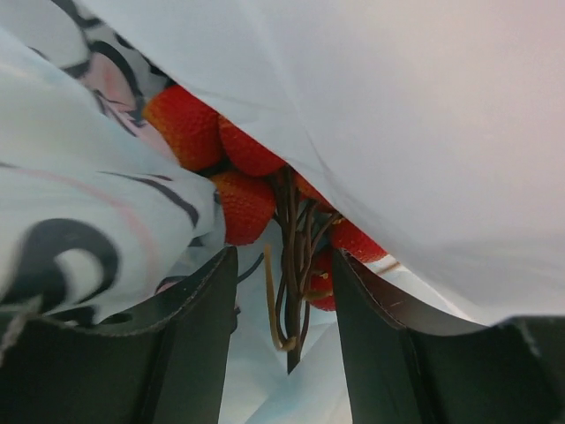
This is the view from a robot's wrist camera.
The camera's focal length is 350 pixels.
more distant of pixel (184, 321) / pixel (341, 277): pixel (341, 277)
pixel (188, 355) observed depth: 8 cm
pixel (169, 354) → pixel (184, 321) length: 1 cm
